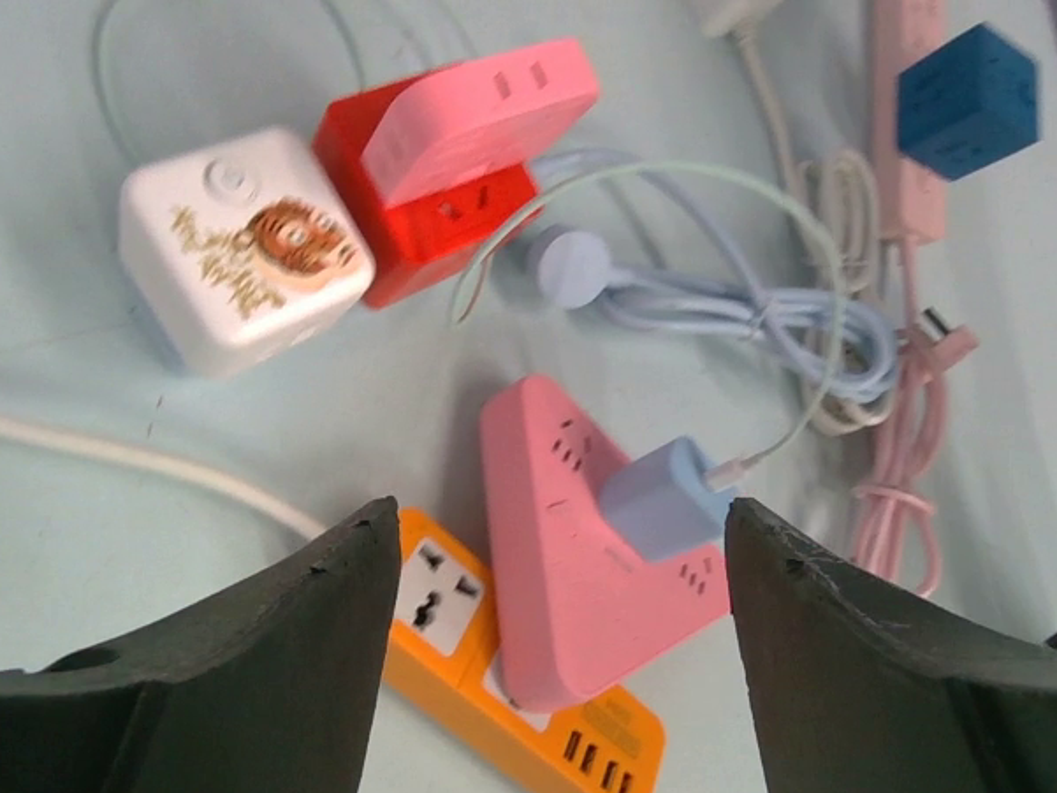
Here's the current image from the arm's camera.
deeper object, the blue cube socket at (966, 92) vs the orange power strip = blue cube socket
width (the light-blue plug at (665, 510)) (cm) = 4.6
